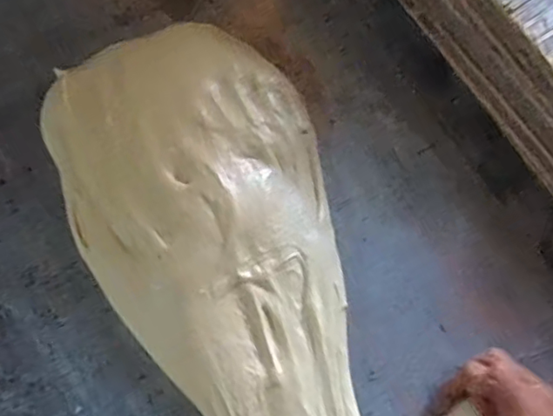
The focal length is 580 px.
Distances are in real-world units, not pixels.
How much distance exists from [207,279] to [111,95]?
17.0 cm

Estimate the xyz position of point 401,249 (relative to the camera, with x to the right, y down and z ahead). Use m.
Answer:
(0.104, 0.035, 0.488)

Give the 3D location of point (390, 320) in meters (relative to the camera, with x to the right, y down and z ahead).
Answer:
(0.093, 0.092, 0.472)

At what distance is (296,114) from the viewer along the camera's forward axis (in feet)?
1.64

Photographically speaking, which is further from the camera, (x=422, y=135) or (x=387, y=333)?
(x=422, y=135)

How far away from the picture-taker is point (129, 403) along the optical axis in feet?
1.45

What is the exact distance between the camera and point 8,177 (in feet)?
1.62

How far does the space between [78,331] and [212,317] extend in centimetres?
11.2

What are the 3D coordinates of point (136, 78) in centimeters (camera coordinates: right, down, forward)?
(-11.4, -10.4, 47.8)

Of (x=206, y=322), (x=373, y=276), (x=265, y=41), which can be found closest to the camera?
(x=206, y=322)

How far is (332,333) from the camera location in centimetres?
44.8

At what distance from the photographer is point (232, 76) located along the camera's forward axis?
1.588 ft

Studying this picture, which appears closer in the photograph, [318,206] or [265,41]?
[318,206]

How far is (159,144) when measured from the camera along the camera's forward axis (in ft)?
1.50

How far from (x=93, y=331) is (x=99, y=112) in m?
0.17

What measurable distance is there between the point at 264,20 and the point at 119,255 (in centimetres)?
25.6

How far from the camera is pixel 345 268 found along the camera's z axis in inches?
18.91

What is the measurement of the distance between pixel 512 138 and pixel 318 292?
220 mm

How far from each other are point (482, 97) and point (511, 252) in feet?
0.45

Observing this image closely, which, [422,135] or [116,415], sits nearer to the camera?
[116,415]

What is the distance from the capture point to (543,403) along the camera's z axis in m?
0.40

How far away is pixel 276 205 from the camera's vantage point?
464 millimetres

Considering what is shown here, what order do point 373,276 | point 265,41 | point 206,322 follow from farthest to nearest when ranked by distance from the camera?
point 265,41 > point 373,276 > point 206,322
